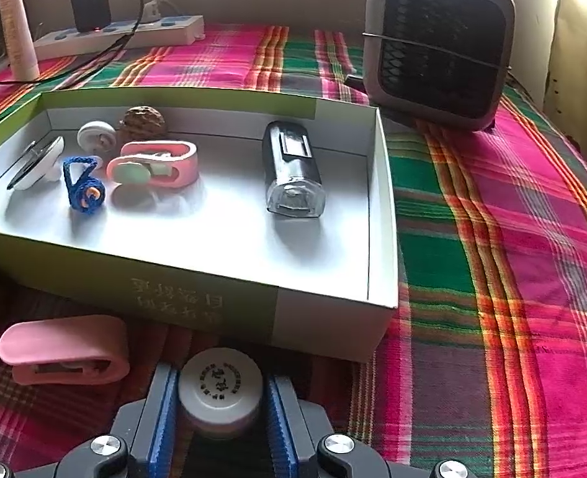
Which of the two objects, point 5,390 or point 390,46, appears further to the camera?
point 390,46

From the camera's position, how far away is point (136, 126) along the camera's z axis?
0.678 feet

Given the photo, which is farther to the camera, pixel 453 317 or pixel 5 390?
pixel 453 317

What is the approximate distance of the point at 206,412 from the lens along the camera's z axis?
0.10 m

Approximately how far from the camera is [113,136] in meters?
0.21

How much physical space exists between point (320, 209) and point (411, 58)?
164 millimetres

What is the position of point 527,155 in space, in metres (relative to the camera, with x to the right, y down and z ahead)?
(0.214, -0.078, 0.291)

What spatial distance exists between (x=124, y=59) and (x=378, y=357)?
415 mm

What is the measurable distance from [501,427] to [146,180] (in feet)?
0.68

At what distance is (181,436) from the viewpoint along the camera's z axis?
0.361ft

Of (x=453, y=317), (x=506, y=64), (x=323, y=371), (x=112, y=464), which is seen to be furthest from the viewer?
(x=506, y=64)

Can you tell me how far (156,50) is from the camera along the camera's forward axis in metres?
0.40

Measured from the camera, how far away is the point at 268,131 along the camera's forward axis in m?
0.21

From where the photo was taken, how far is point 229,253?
0.553 ft

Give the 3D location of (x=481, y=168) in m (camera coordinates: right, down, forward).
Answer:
(0.141, -0.054, 0.255)

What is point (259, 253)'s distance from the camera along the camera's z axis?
0.17 metres

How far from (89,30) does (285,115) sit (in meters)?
0.39

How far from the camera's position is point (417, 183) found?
228 mm

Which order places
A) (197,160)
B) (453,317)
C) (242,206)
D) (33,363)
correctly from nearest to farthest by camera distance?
(33,363) < (453,317) < (242,206) < (197,160)

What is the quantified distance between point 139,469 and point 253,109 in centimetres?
20.7

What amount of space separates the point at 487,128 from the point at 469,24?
11.0cm

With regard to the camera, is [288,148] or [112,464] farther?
[288,148]

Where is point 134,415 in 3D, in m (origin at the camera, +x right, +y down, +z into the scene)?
(-0.039, 0.044, 0.082)
